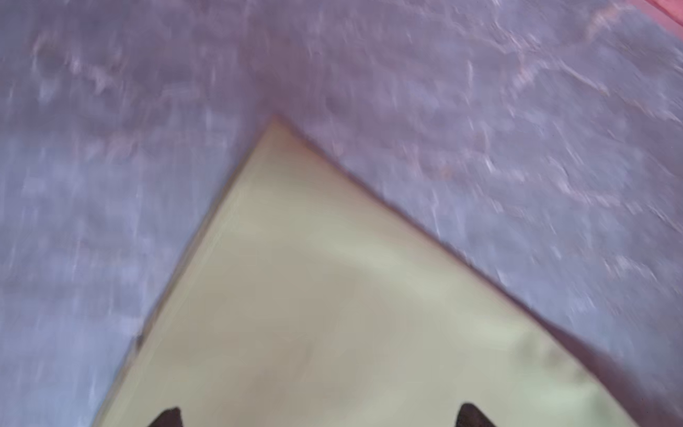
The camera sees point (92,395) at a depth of 0.165 m.
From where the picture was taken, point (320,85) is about 0.204 m away.
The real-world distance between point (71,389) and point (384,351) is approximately 0.164 m.
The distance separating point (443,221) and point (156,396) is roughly 0.185 m.
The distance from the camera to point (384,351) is 0.208 m.
